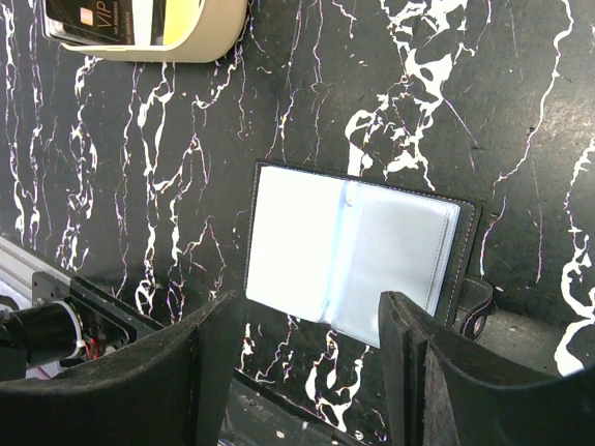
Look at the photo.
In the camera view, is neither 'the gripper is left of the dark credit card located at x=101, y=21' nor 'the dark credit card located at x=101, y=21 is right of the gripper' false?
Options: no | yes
no
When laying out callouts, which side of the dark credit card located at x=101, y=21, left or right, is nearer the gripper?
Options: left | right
right
